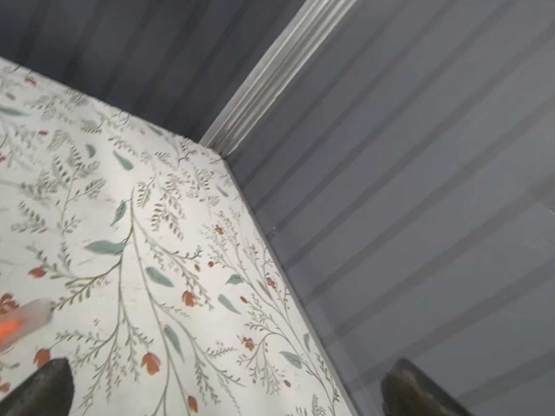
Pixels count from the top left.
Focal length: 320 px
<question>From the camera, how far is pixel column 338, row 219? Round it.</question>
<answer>That's 48 centimeters.</answer>
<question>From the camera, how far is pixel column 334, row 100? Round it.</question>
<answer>That's 52 centimeters.</answer>
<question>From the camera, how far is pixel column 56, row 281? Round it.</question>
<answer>That's 21 centimeters.</answer>
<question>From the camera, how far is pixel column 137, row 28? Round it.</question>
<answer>That's 41 centimeters.</answer>
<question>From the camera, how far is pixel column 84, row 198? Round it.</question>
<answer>That's 28 centimeters.</answer>
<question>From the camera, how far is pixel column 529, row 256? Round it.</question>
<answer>That's 36 centimeters.</answer>
